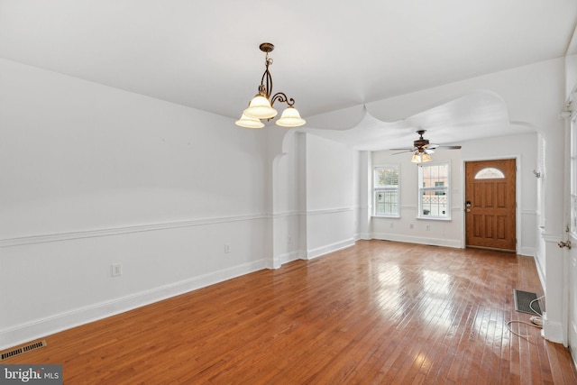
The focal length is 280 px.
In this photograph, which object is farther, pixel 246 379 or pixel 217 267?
pixel 217 267

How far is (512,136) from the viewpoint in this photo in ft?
19.5

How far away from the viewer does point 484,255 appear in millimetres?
5910

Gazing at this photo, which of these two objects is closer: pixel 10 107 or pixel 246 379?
pixel 246 379

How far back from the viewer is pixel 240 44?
2.32 meters

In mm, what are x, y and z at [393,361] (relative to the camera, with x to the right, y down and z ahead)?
(854, 1370, 2270)

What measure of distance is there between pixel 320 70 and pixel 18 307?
365 cm

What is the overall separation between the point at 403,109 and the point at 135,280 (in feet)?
12.8

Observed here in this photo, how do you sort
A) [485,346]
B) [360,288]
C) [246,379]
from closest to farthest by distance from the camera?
[246,379], [485,346], [360,288]

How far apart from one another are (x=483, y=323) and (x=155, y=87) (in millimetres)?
4408

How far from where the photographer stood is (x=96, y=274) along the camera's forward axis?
10.0 feet

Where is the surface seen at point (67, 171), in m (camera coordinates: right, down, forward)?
(-2.29, -0.21, 2.88)

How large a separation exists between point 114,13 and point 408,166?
714 cm

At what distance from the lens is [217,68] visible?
9.10 ft

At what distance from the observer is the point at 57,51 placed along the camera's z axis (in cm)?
242

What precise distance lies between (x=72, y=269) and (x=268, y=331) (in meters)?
2.14

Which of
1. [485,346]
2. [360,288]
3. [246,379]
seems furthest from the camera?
[360,288]

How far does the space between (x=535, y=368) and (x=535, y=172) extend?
15.8 ft

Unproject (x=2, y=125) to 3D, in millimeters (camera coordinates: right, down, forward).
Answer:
(-2599, -606, 2535)

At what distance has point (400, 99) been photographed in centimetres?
350

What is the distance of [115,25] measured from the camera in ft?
6.73

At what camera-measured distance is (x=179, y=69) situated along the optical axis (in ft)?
9.16

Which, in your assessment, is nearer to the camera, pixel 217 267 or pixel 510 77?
pixel 510 77
